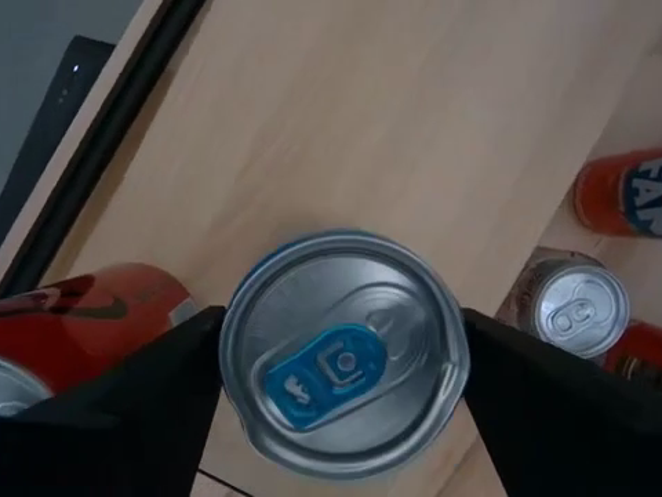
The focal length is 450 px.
How far left/right must the TCP travel to sit in line with the red can at pixel (39, 325)?
[A] left by 0.078 meters [B] right by 0.078 meters
=> A
What distance is the red can at pixel (39, 325) from the camera at?
[A] 0.063 meters [B] 0.035 meters [C] 0.209 meters [D] 0.115 meters
=> D
